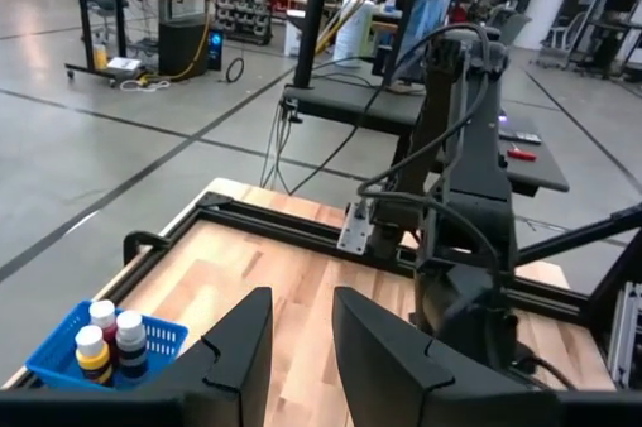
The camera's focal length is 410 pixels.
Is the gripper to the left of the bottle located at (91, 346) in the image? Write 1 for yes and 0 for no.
0
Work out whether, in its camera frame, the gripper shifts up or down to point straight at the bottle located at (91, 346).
down
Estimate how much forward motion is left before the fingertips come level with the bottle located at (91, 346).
approximately 271 mm
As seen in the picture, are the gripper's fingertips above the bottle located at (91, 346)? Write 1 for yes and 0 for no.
1
